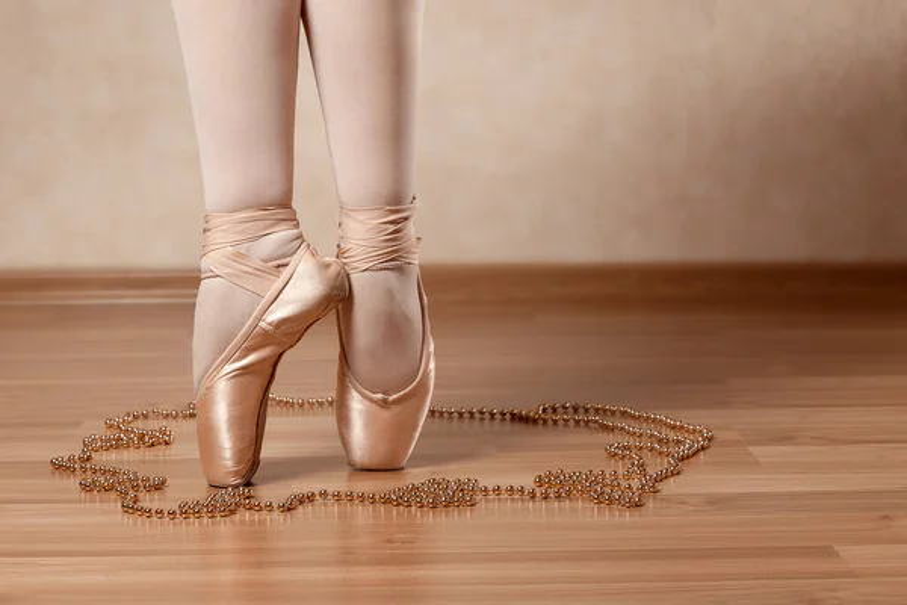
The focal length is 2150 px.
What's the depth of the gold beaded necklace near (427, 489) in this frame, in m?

1.986 metres

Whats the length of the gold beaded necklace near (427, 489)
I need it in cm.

62.0 centimetres

